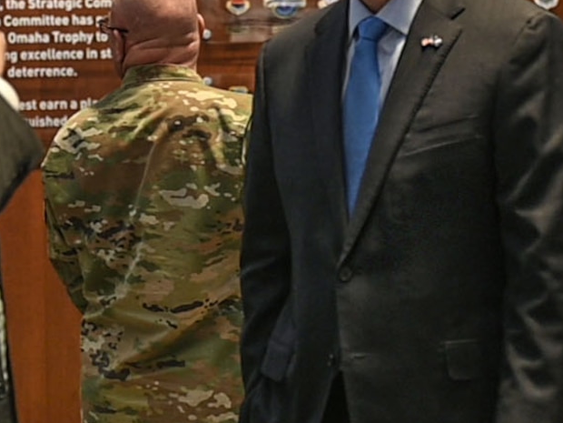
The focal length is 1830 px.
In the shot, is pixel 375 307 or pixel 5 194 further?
pixel 375 307

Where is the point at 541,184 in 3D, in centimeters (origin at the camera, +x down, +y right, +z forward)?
(-4, 39, 276)

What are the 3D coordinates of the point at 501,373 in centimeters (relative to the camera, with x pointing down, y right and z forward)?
(24, 33, 277)

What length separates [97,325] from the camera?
4.13 meters

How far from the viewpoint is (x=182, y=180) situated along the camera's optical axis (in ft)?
13.1

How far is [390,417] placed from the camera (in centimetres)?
281

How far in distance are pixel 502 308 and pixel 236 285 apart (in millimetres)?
1327

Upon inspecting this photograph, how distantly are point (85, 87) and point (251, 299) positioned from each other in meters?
3.36

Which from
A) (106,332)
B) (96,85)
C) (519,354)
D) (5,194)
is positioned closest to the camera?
(5,194)

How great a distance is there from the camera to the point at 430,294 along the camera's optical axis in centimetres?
281

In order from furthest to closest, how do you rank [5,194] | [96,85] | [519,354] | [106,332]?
[96,85], [106,332], [519,354], [5,194]

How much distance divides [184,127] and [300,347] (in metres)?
1.17

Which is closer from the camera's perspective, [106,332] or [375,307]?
[375,307]

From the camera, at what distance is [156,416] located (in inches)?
159

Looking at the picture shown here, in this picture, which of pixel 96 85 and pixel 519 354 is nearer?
pixel 519 354

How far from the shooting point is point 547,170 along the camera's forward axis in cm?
276

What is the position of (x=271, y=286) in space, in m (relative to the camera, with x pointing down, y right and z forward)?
(0.12, -0.02, 3.07)

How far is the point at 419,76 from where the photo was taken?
2.85m

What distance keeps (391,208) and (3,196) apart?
773mm

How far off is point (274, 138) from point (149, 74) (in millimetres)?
1149

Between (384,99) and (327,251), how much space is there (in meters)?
0.25

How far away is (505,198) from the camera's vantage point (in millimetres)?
2780

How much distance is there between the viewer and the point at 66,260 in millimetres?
4260
